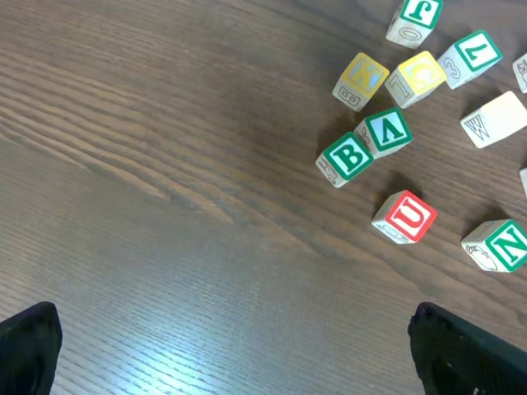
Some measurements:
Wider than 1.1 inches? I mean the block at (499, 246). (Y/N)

Y

